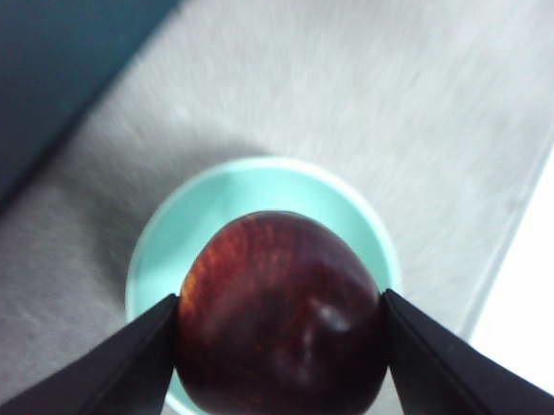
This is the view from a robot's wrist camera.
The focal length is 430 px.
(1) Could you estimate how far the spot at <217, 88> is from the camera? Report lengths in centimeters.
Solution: 25.8 centimeters
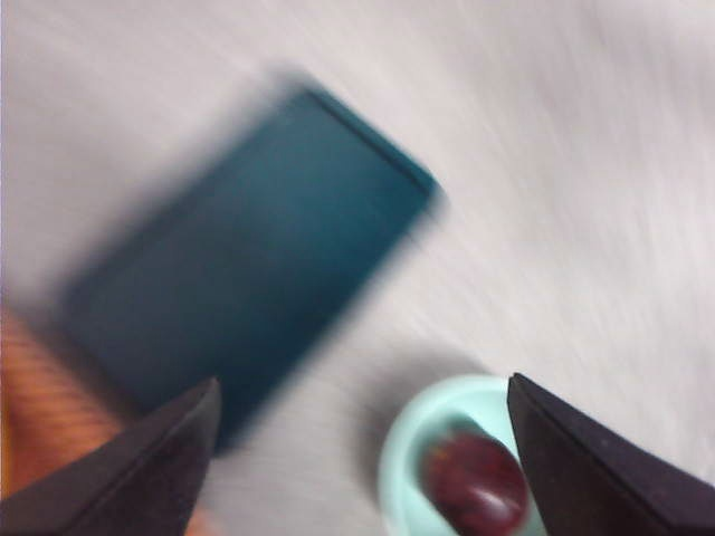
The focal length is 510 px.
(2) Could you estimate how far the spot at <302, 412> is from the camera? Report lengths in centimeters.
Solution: 33.5 centimeters
